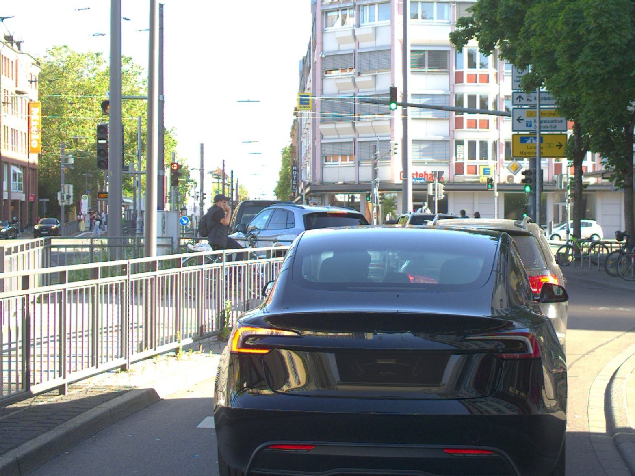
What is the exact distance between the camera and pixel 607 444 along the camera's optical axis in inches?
366

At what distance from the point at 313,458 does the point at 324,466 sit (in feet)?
0.20

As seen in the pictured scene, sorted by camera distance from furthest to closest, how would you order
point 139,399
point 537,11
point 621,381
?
point 537,11 → point 621,381 → point 139,399

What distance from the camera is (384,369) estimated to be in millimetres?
6603

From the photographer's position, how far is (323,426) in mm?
6601

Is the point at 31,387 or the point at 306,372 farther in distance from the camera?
the point at 31,387

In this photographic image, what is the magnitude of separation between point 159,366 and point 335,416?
5.93 m

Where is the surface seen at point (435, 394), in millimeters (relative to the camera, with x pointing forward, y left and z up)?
(6442, -546, -718)

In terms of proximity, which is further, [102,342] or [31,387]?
[102,342]

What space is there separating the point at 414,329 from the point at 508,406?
0.62 meters

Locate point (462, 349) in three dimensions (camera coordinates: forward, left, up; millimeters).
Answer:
(6622, -693, -530)

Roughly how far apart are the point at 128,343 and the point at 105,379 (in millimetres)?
364

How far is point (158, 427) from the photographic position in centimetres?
984

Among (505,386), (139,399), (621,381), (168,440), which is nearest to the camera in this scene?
(505,386)

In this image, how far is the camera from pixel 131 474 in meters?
8.19

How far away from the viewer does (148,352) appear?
12.3m

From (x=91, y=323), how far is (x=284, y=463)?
14.2 ft

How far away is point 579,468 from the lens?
787 cm

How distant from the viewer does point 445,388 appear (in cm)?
635

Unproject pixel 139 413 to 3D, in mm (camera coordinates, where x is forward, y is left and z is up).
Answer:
(10203, 1303, -1275)

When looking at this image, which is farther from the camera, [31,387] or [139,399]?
[139,399]

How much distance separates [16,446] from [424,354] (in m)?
3.03

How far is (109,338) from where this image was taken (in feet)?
36.4
